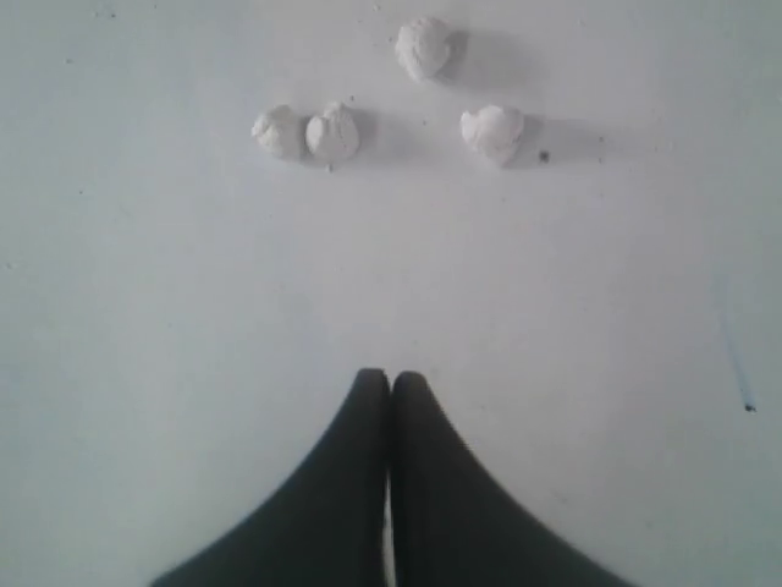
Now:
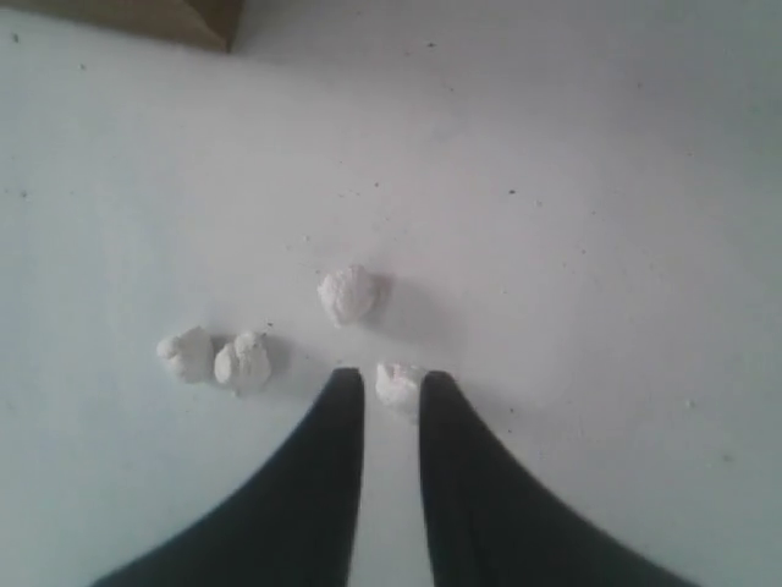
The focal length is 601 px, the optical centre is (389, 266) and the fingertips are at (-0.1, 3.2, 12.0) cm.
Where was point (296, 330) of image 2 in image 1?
[378, 100]
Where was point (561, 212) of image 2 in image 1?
out of view
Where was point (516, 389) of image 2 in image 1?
[602, 117]
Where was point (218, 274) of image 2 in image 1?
[296, 54]
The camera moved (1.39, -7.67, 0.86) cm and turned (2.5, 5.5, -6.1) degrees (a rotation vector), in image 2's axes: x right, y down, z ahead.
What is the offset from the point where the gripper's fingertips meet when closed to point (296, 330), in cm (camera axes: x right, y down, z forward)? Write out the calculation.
In image 1: (378, 100)
Lens distortion: small
Without the rotation = (378, 100) rotated by (-2.5, -5.5, 6.1) degrees = (337, 124)
Disparity in y = 124 - 330 = -206 px
Pixels from centre = 124 - 266 = -142 px
Depth = (focal length · move down - pixels from centre · move ahead) / disparity = (601 · (-7.67) - (-142) · 0.86) / (-206) = (-4609.67 - (-122.12)) / (-206) = -4487.55 / (-206) = 21.8 cm
Right of the camera = (x - centre x) · depth / focal length = (296 - 389) · 21.8 / 601 = -3.4 cm
Down from the camera = (y - centre y) · depth / focal length = (330 - 266) · 21.8 / 601 = 2.3 cm
Offset = (right, down, depth) - fingertips = (-3.4, 2.3, 21.8) - (-0.1, 3.2, 12.0) = (-3.3, -0.9, 9.8) cm
Between the fingers? no
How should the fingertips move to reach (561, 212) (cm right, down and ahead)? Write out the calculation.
In image 1: out of view, so can't triangulate
Depth by eye ≈ 20.8 cm
Right of the camera = (x - centre x) · depth / focal length = (561 - 389) · 20.8 / 601 = 6.0 cm
Down from the camera = (y - centre y) · depth / focal length = (212 - 266) · 20.8 / 601 = -1.9 cm
Offset = (right, down, depth) - fingertips = (6.0, -1.9, 20.8) - (-0.1, 3.2, 12.0) = (6.1, -5.1, 8.8) cm
Between the fingers? no
